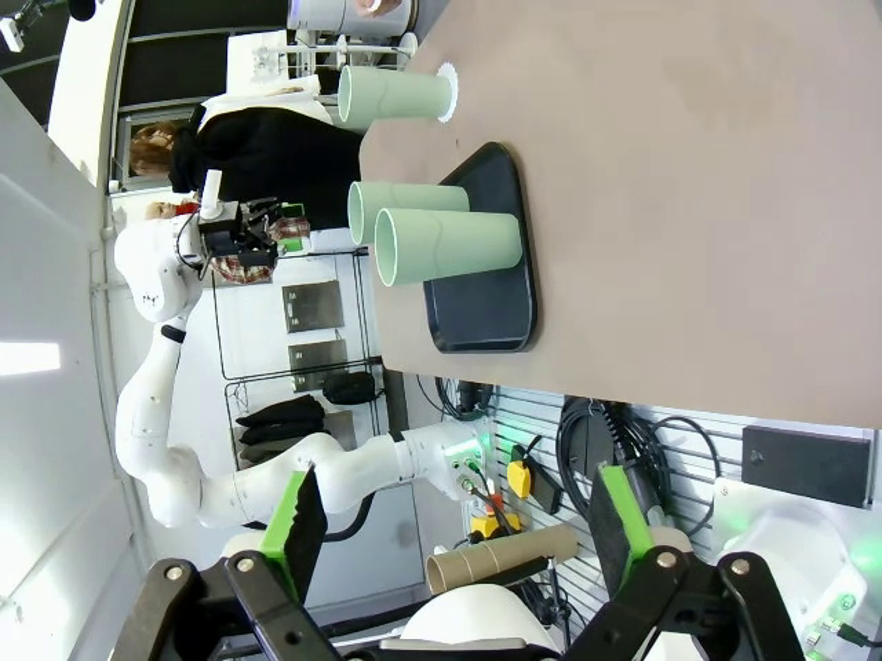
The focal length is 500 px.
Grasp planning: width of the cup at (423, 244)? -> about 7.2 cm
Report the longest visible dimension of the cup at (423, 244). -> about 17.1 cm
